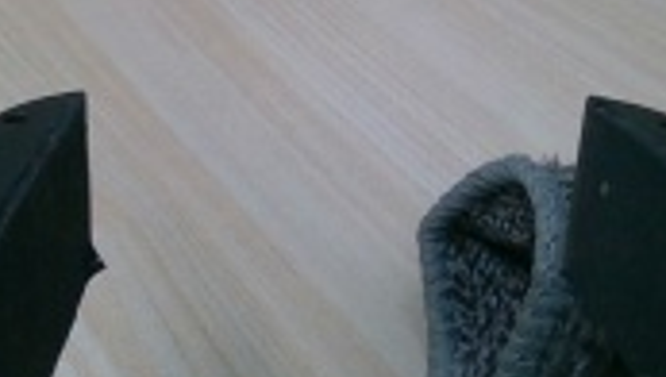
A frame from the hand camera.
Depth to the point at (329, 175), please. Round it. Approximately 18cm
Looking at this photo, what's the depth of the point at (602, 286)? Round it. Approximately 10cm
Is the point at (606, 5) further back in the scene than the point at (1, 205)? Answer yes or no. Yes
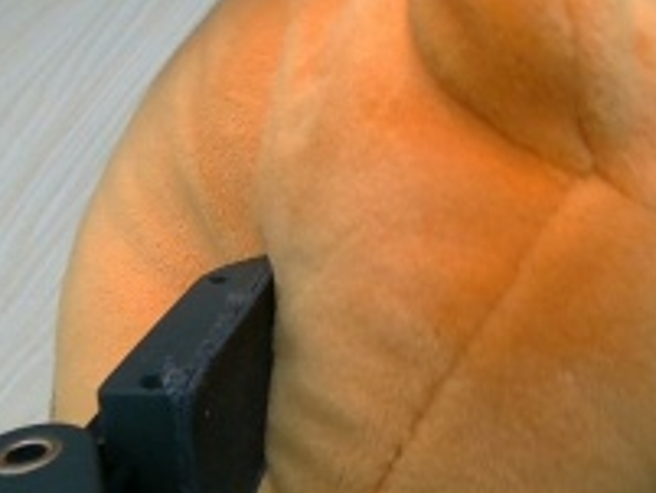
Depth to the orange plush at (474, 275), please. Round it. Approximately 7cm
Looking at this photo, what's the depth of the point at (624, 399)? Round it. Approximately 7cm
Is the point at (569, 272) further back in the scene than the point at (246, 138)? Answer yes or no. No
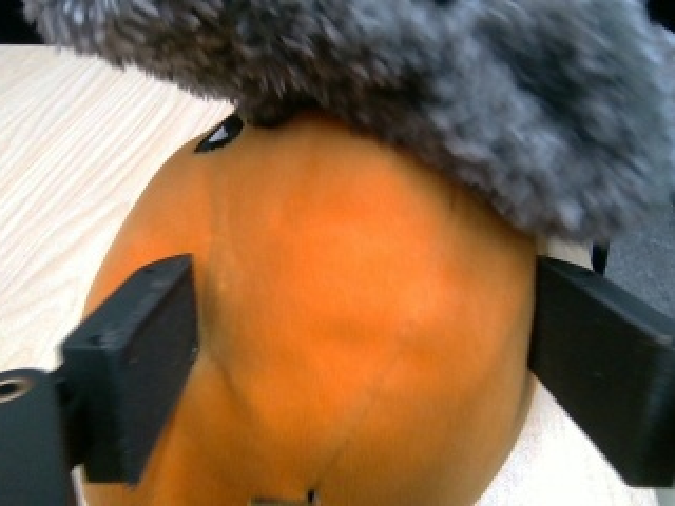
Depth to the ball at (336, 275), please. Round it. Approximately 7cm
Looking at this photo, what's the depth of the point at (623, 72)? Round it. Approximately 8cm
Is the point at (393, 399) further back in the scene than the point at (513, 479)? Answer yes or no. No
